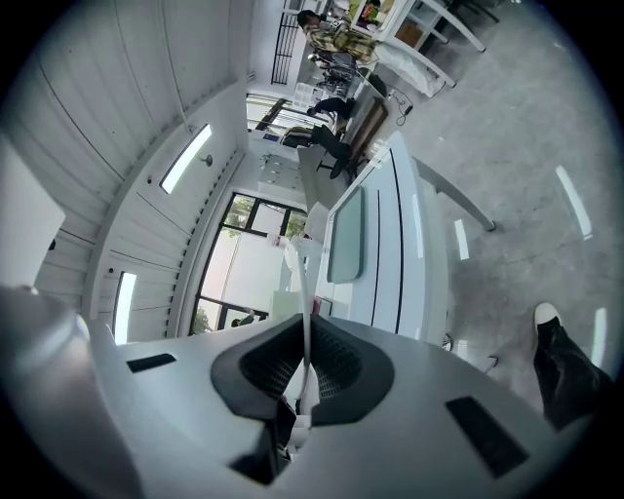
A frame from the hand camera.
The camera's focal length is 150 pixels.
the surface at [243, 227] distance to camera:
338 centimeters
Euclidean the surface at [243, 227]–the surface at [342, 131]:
339 centimeters
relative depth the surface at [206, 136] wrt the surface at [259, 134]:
-224 centimeters
